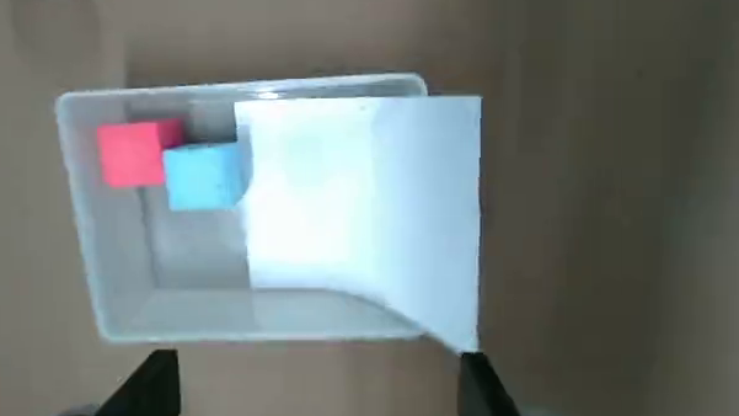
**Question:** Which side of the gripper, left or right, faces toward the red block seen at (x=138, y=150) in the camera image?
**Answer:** left

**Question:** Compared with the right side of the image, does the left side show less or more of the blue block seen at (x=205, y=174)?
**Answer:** more

